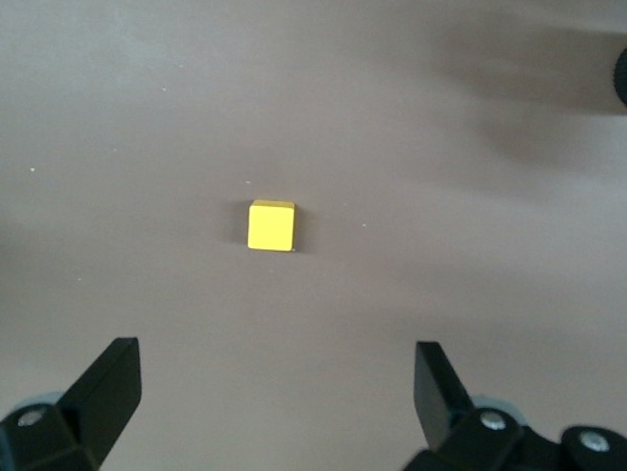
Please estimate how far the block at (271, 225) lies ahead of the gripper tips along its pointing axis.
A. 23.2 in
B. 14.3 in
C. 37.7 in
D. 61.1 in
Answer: B
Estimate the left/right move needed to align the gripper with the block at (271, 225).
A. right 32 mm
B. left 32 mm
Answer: B
